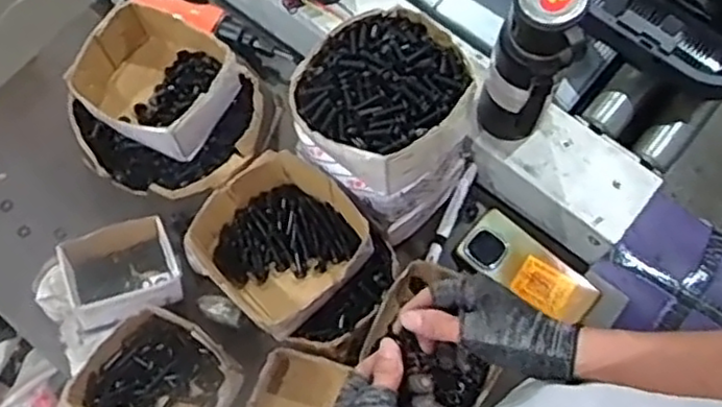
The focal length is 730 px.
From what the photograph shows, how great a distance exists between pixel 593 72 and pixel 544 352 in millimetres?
475

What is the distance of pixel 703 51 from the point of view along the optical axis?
0.87 m

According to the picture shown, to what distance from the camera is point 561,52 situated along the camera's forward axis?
65.3cm

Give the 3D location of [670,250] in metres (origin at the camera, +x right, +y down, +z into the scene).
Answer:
(0.523, 0.080, 1.228)

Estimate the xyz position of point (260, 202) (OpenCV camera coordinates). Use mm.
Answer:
(-109, -1, 786)

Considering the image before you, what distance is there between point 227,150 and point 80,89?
0.17 meters

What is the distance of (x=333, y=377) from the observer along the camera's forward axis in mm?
827

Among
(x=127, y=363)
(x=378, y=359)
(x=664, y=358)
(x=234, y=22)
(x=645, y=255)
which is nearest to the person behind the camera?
(x=664, y=358)

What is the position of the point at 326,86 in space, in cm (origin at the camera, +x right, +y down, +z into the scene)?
(-3.2, -10.8, 67.1)

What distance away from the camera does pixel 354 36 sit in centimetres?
68.4

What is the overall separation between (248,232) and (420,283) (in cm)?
21.8

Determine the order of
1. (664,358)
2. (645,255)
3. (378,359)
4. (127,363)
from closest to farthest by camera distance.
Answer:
1. (664,358)
2. (378,359)
3. (127,363)
4. (645,255)

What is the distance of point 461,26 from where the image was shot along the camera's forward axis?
91.2 cm

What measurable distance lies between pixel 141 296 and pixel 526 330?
1.443 ft

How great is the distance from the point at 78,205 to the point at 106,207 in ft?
0.13

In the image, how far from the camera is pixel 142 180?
844 mm

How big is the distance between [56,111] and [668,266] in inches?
38.51

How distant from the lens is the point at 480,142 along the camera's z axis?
855 millimetres

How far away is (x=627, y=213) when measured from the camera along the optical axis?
0.81 meters

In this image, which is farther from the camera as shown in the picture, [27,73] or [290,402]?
[27,73]

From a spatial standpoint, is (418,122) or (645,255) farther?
(645,255)

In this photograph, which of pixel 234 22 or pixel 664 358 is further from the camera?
pixel 234 22

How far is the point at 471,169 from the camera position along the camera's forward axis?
0.89 meters
